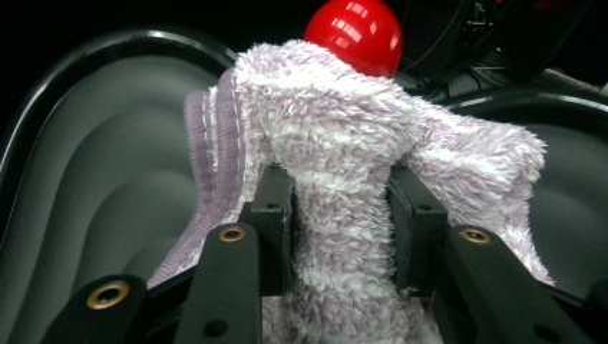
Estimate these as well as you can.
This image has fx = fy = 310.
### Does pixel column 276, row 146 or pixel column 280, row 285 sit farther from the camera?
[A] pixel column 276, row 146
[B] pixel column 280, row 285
[A] pixel column 276, row 146

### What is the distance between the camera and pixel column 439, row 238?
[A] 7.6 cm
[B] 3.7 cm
[A] 7.6 cm

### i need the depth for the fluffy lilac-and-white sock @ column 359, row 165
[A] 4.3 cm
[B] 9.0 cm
[B] 9.0 cm

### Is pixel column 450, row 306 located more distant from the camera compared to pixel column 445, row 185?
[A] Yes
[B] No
[B] No

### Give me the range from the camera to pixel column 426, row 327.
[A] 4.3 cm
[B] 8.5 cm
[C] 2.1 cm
[B] 8.5 cm

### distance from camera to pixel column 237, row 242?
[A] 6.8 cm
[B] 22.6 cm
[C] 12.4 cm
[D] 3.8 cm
[A] 6.8 cm

